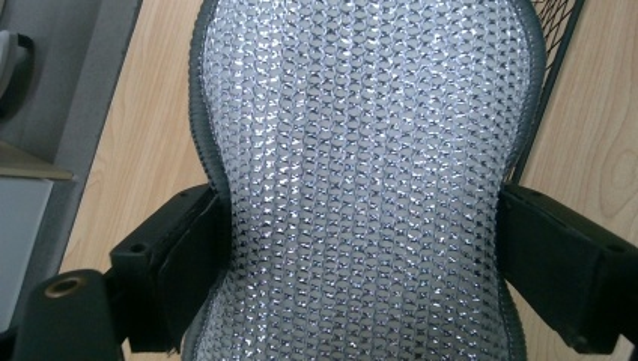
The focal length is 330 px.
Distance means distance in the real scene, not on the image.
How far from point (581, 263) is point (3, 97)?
6.488 feet

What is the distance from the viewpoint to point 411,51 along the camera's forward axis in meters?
0.08

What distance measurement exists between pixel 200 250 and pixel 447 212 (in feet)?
0.20

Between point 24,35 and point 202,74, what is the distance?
187.8cm

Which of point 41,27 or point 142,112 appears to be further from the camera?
point 41,27

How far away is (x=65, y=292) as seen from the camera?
59 mm

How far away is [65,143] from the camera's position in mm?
1245

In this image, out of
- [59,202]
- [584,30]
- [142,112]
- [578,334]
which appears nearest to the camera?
[578,334]

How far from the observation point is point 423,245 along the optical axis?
8.0cm

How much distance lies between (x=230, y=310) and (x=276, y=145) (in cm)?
4.4

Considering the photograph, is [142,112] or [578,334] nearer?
[578,334]

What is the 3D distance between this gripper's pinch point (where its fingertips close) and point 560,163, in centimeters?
18.5

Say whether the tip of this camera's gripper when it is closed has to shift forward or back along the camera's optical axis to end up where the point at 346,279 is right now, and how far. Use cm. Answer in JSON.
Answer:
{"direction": "back", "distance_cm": 3.3}

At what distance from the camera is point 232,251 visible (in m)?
0.08

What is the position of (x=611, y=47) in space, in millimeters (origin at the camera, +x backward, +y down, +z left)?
(-214, -88, -193)

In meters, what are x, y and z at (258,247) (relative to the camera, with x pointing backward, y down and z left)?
(-0.081, 0.017, 0.015)

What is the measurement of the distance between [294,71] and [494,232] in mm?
64

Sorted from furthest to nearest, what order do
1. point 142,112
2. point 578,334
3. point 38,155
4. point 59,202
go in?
point 38,155 > point 59,202 > point 142,112 > point 578,334

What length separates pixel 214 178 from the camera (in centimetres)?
8.3

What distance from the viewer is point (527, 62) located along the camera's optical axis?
0.259 ft

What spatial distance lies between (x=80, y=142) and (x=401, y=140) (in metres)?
1.47

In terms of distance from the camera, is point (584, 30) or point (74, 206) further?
point (74, 206)

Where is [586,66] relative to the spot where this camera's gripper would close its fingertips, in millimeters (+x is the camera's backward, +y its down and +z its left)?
(-104, -84, -170)

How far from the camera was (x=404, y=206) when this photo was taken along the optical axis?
0.259ft

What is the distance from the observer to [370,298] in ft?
0.26

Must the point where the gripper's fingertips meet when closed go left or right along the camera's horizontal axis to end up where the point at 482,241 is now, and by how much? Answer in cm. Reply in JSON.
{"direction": "right", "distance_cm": 3.1}

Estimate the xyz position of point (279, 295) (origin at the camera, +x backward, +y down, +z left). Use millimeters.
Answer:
(-81, 29, 10)
